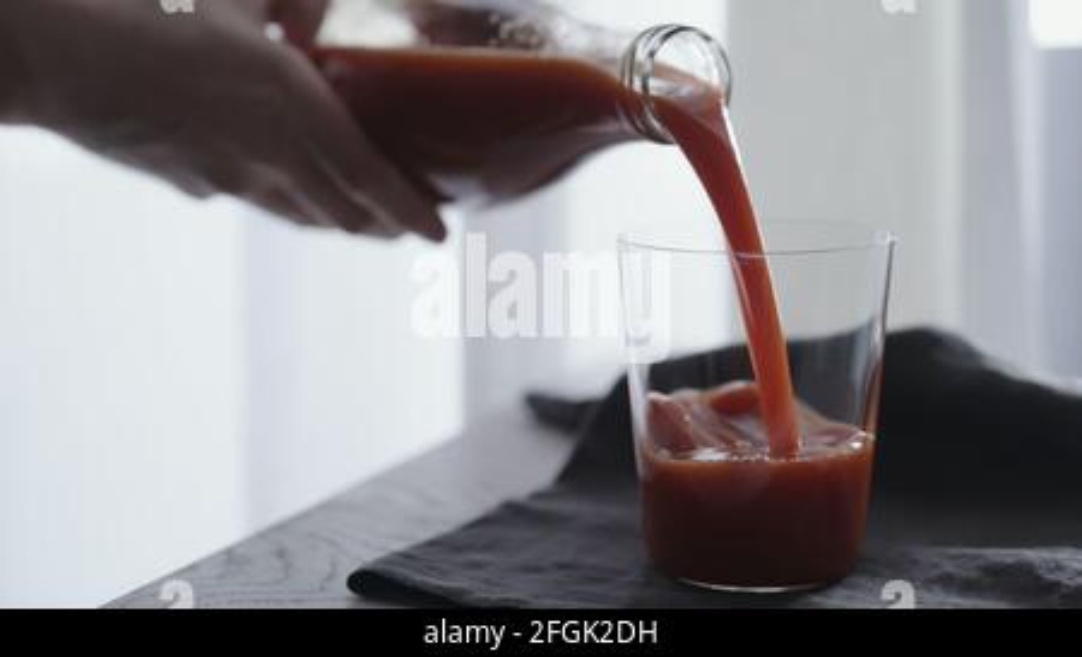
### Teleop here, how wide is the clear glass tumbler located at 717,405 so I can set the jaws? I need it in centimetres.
About 7.4 cm.

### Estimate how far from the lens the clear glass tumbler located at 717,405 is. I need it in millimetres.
Depth: 769 mm.

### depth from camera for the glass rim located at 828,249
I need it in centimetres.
Its depth is about 76.0 cm.

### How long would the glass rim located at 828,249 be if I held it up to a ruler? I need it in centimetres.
Roughly 8.4 cm at its longest.

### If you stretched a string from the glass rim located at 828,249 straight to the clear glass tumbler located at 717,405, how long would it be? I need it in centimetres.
Just about 5.8 cm.

